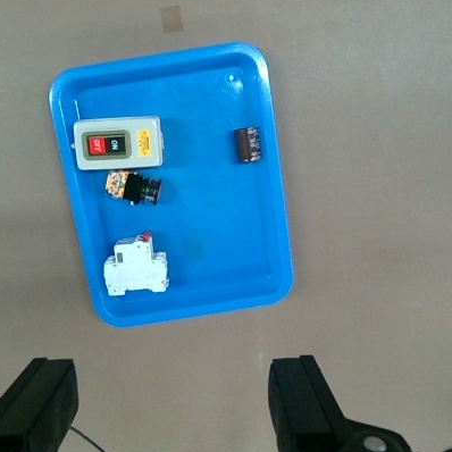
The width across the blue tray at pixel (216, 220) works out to 264mm.
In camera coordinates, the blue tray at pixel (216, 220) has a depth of 588mm.
